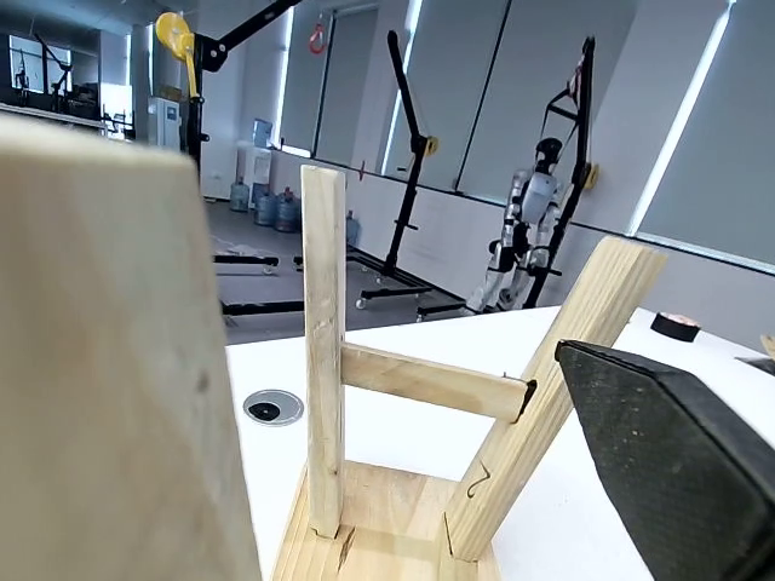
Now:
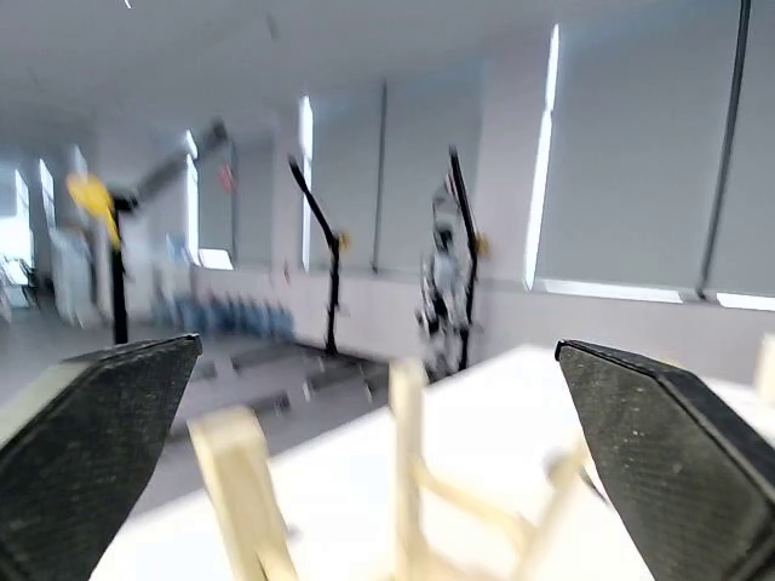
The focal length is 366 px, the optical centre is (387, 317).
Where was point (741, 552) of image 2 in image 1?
on the gripper
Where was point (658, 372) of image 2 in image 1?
on the gripper
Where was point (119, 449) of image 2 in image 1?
on the gripper
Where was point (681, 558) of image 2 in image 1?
on the gripper
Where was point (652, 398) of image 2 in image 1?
on the gripper
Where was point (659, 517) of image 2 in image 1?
on the gripper
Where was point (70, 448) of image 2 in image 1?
on the gripper
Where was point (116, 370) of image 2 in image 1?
on the gripper
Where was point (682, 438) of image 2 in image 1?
on the gripper
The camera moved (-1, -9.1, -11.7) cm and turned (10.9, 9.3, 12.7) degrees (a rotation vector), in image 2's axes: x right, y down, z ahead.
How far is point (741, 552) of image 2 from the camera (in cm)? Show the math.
Match in image 1: it moves with the camera, so can't triangulate
Estimated depth ≈ 4.6 cm
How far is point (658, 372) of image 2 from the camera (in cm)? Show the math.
Match in image 1: it moves with the camera, so can't triangulate
Estimated depth ≈ 6.6 cm
